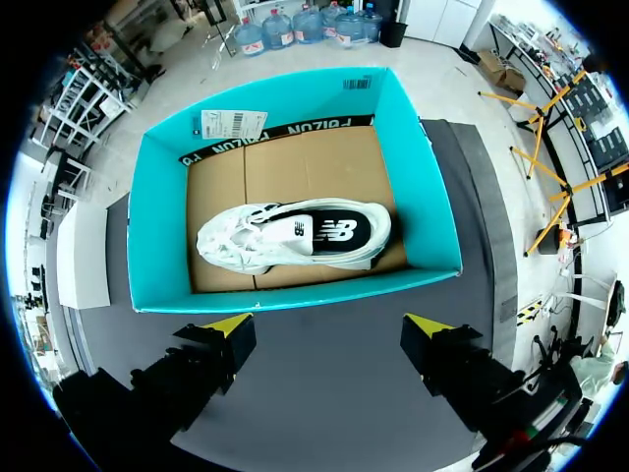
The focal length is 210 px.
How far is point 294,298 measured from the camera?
0.195 metres

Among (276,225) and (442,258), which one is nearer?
(442,258)

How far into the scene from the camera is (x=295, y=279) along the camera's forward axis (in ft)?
1.059

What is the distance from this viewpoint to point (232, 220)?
0.833ft

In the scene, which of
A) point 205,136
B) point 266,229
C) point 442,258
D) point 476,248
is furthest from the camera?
point 476,248

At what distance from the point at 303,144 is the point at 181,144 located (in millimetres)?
234

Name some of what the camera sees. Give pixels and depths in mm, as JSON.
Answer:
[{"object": "small barcode sticker", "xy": [359, 85], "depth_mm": 236}]

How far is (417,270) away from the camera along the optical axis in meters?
0.251

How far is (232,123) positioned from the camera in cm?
27.2

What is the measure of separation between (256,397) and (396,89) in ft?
1.856

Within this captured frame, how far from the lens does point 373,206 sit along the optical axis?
22.1 centimetres

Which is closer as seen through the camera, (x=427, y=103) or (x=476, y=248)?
(x=476, y=248)

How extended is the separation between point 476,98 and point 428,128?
183.1 centimetres

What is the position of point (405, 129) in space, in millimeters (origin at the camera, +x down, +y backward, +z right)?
(-146, -226, 99)

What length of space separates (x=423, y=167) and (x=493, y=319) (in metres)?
0.355

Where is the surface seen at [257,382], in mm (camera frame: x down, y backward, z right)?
(263, -307, -136)

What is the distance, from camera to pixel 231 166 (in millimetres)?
347

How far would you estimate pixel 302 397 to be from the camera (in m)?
0.302
